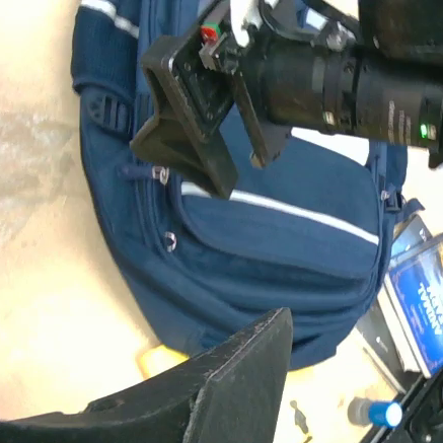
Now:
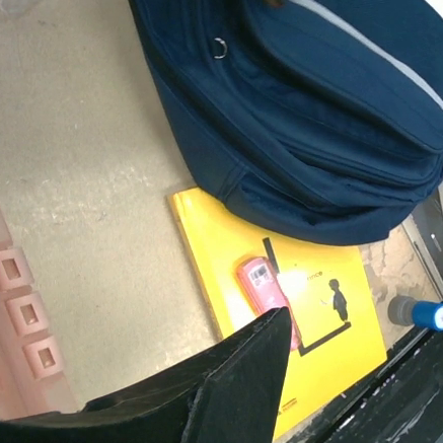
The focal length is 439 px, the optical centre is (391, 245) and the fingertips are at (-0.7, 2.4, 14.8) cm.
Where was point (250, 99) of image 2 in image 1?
[200, 273]
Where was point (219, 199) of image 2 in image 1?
[183, 353]
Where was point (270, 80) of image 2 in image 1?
[214, 254]
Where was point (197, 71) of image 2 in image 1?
[153, 263]
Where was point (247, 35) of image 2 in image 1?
[187, 231]
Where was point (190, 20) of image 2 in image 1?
[144, 220]
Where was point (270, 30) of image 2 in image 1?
[203, 225]
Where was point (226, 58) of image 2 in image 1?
[176, 246]
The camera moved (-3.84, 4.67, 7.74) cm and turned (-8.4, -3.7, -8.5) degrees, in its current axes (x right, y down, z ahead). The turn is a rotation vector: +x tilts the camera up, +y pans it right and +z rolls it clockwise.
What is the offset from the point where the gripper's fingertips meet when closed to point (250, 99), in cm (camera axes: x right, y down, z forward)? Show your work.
In image 1: (200, 273)
Lens distortion: small
Corrected for the turn = (200, 273) rotated by (8.4, 3.7, 8.5) degrees = (235, 183)
Parallax in y = 183 - 99 = 84 px
Pixels from centre = 183 - 245 = -62 px
Depth = (focal length * move down - pixels from centre * move ahead) / parallax = (439 * 4.67 - (-62) * 7.74) / 84 = (2050.13 - (-479.88)) / 84 = 2530.01 / 84 = 30.1 cm
Right of the camera ≈ -9.8 cm
Down from the camera ≈ -10.1 cm
Offset = (right, down, depth) - fingertips = (-9.8, -10.1, 30.1) - (-0.7, 2.4, 14.8) = (-9.1, -12.5, 15.3) cm
Between the fingers? no
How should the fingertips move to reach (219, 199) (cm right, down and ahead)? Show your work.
In image 1: (183, 353)
Lens distortion: small
Corrected for the turn = (183, 353) rotated by (8.4, 3.7, 8.5) degrees = (212, 257)
Parallax in y = 257 - 199 = 58 px
Pixels from centre = 257 - 245 = 12 px
Depth = (focal length * move down - pixels from centre * move ahead) / parallax = (439 * 4.67 - 12 * 7.74) / 58 = (2050.13 - 92.88) / 58 = 1957.25 / 58 = 33.7 cm
Right of the camera ≈ -13.4 cm
Down from the camera ≈ -3.6 cm
Offset = (right, down, depth) - fingertips = (-13.4, -3.6, 33.7) - (-0.7, 2.4, 14.8) = (-12.7, -6.0, 18.9) cm
Between the fingers? no
